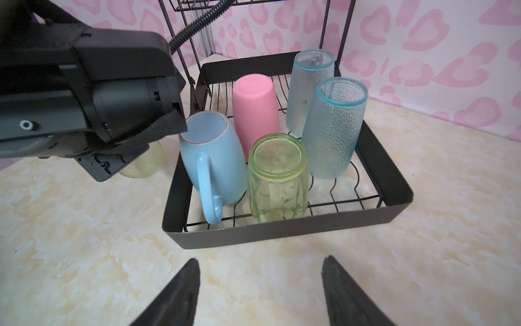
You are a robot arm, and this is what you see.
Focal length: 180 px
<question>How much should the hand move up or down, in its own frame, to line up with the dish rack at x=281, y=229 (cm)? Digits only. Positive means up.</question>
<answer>-7.3</answer>
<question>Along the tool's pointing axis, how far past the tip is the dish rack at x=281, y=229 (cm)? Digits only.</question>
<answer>9.6</answer>
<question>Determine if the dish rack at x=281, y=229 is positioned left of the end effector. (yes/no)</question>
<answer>No</answer>
